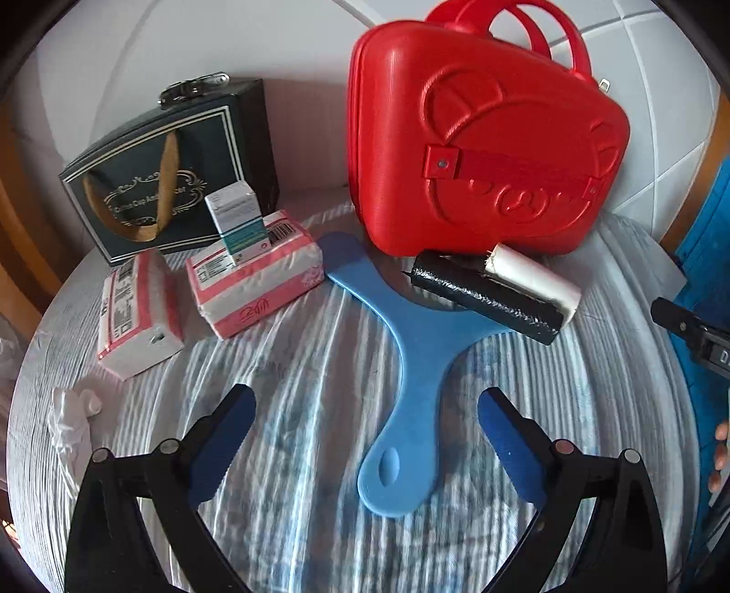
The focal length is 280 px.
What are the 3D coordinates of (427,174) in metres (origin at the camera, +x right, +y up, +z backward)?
(0.043, 0.091, -0.175)

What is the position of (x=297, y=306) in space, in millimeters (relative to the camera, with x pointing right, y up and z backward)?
(-62, 1, -249)

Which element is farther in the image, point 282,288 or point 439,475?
point 282,288

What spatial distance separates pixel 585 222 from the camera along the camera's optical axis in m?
0.24

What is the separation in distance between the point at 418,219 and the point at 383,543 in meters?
0.24

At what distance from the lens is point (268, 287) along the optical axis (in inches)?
8.64

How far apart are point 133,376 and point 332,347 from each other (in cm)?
20.5

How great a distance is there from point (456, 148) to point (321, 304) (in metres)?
0.17

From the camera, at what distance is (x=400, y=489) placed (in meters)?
0.16

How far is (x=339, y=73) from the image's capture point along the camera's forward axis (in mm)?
228

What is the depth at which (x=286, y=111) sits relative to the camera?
0.26 metres

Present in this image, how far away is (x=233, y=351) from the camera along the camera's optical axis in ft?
0.73

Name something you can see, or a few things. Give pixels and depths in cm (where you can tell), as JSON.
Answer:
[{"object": "light blue flat paddle-shaped board", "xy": [413, 365], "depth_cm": 21.5}, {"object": "crumpled white tissue", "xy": [73, 415]}, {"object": "red bear-face case", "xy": [478, 150], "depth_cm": 16.3}, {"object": "dark green gift box", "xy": [169, 169], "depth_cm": 19.1}, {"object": "black roll", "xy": [484, 294], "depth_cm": 22.3}, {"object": "white roll", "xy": [534, 276], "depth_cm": 21.7}]

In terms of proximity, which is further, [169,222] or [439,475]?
[169,222]

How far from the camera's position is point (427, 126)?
146mm

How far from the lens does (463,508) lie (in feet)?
0.50

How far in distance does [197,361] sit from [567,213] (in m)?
0.39
